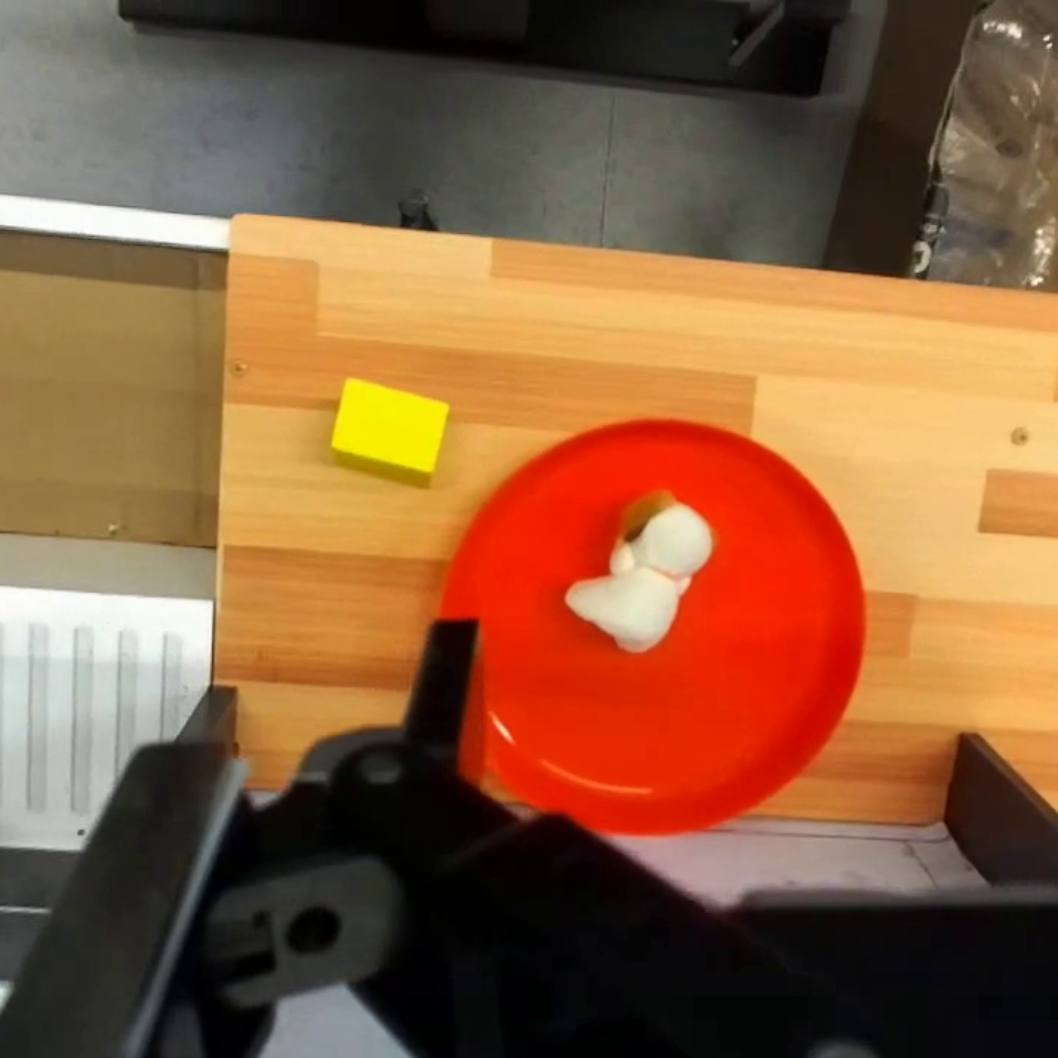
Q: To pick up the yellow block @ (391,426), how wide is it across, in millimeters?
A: The yellow block @ (391,426): about 43 mm.
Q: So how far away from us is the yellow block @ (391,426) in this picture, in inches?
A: 16.8 in, roughly.
